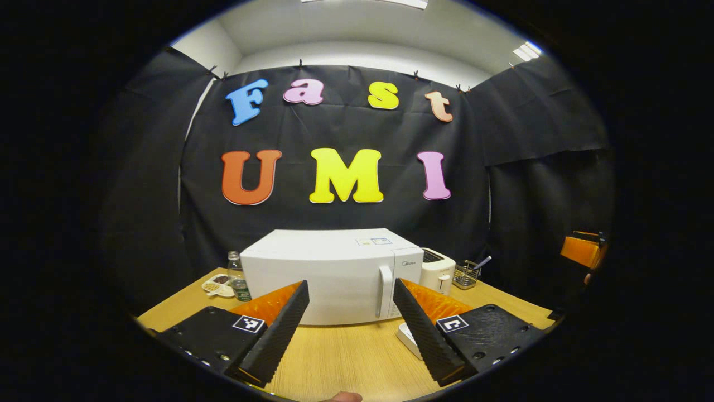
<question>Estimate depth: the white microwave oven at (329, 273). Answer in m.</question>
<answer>0.330 m.</answer>
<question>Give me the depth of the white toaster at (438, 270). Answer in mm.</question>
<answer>420 mm.</answer>
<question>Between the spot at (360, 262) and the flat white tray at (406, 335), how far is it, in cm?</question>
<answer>22.4 cm.</answer>
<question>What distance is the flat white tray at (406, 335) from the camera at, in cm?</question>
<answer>27.1 cm.</answer>
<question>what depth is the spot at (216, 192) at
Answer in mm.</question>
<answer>659 mm.</answer>
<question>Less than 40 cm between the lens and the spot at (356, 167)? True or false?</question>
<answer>False.</answer>
